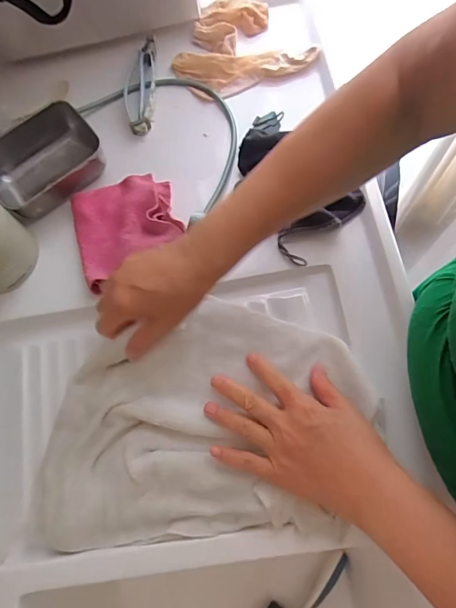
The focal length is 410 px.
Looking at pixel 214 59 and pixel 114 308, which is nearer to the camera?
pixel 114 308

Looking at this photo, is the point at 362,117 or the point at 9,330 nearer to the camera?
the point at 362,117

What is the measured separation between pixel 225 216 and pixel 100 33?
39.6 centimetres

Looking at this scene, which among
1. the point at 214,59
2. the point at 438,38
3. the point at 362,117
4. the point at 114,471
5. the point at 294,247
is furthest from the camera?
the point at 214,59

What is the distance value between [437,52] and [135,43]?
0.460m

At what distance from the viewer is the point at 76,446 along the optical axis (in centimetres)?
41.0

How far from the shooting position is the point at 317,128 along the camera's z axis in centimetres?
31.6

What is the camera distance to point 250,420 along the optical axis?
1.249ft

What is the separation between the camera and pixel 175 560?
380 millimetres

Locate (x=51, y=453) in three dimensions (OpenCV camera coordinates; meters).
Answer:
(-0.179, 0.151, 0.413)

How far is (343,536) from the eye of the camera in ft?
1.210

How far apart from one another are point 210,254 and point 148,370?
150 mm

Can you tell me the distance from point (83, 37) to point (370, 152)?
17.99 inches

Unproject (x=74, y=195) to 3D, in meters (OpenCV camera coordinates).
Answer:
(-0.182, -0.129, 0.485)

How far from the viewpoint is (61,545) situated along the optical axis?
1.303 ft

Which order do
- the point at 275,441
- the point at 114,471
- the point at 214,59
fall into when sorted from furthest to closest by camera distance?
the point at 214,59 → the point at 114,471 → the point at 275,441

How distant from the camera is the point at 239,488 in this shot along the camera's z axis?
383mm

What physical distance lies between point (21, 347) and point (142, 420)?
0.175 m

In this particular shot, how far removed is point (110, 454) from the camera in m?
0.406

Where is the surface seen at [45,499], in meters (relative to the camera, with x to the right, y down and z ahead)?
(-0.180, 0.193, 0.402)

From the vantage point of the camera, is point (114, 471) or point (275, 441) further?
point (114, 471)

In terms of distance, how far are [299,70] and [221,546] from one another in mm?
560

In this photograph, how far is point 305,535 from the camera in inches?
14.76
